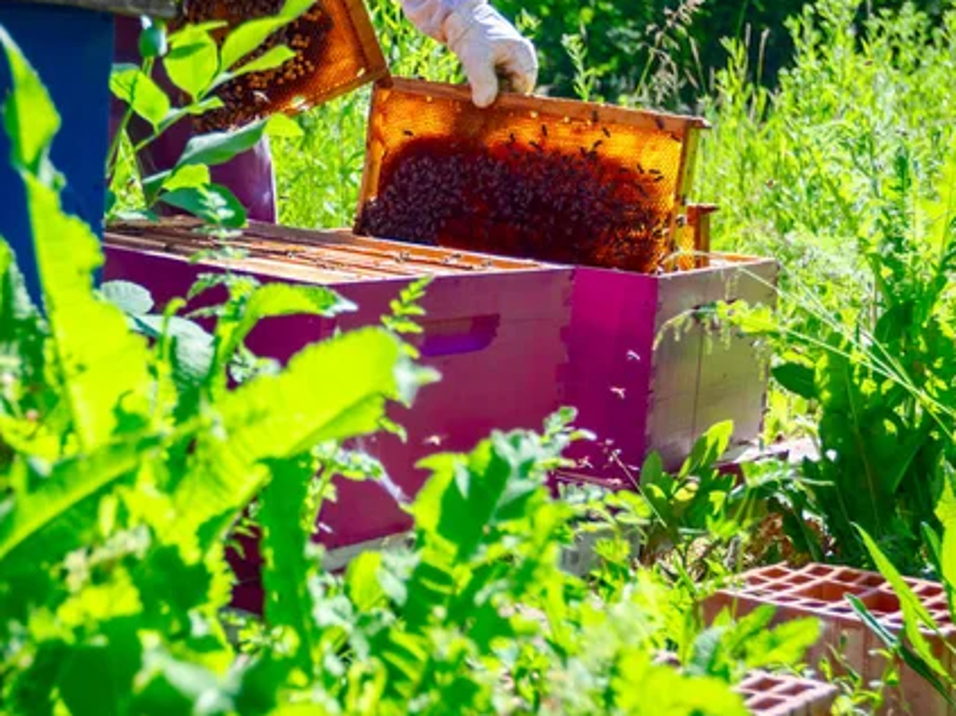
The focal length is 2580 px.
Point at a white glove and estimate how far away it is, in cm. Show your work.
Pixel: (491, 53)
Endpoints: (457, 10), (520, 91)
Size in pixels = √((520 - 457)² + (91 - 10)²) = 103 px
Real size ≈ 13.5 cm
Depth = focal length · real size / size in pixels = 2580 · 13.5 / 103 = 338.2 cm
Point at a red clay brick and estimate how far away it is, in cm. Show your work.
Pixel: (855, 635)
Endpoints: (753, 570), (954, 712)
Size in pixels = √((954 - 753)² + (712 - 570)²) = 246 px
Real size ≈ 24.1 cm
Depth = focal length · real size / size in pixels = 2580 · 24.1 / 246 = 252.8 cm
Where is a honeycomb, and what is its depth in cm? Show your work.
Pixel: (527, 179)
Endpoints: (369, 156), (681, 197)
Size in pixels = √((681 - 369)² + (197 - 156)²) = 315 px
Real size ≈ 41.2 cm
Depth = focal length · real size / size in pixels = 2580 · 41.2 / 315 = 337.4 cm
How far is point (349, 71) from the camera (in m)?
3.34
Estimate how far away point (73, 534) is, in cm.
180.1
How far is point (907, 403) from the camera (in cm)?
293.5
